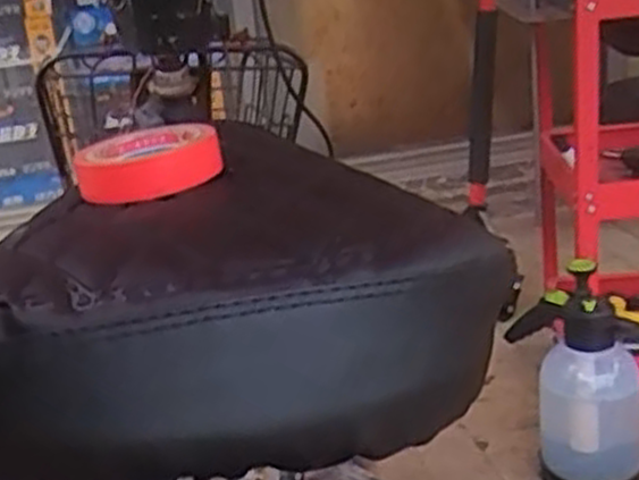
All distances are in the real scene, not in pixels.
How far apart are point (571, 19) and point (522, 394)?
2.212 feet

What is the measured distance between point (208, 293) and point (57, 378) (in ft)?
0.161

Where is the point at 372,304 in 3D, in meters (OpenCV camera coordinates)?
(0.016, 0.019, 0.268)

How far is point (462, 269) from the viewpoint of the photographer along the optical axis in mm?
289

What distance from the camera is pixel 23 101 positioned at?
6.602ft

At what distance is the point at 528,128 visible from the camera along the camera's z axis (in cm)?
226.1

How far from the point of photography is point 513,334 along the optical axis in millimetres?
1366

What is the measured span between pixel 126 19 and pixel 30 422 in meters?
0.552

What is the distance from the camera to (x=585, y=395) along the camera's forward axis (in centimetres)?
129.5

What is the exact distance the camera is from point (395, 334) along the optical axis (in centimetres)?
27.2

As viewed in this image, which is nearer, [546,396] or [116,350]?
[116,350]

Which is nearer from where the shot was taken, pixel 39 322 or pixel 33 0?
pixel 39 322

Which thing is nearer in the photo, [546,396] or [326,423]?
[326,423]

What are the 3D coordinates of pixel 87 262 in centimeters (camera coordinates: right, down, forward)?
(-7.2, 0.7, 28.1)

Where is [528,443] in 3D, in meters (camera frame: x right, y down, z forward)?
(0.328, 0.320, 1.441)

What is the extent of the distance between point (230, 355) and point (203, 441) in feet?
0.083

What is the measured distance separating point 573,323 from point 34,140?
4.255 feet

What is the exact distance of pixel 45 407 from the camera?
0.258 meters

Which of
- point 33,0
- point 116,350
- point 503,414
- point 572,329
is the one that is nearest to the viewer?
point 116,350

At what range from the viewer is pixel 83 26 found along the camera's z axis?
195.8 cm

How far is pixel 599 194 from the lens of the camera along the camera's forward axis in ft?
4.492

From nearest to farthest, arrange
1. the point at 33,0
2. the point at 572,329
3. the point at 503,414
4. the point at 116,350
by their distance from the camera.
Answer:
the point at 116,350 < the point at 572,329 < the point at 503,414 < the point at 33,0

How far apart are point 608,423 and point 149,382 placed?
115.6 centimetres
